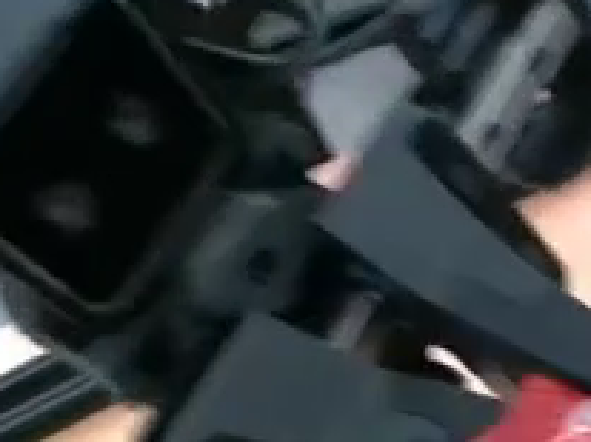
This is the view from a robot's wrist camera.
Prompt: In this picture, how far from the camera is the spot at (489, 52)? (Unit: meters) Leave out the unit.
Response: 0.199

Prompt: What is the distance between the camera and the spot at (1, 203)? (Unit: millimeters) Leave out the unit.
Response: 152

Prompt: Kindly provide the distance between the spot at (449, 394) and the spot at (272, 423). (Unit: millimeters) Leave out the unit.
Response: 29

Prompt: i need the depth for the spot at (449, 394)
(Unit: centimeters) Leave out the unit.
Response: 13.6

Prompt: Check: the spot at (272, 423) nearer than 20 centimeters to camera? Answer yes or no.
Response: yes

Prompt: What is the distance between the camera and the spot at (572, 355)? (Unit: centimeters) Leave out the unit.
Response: 12.7

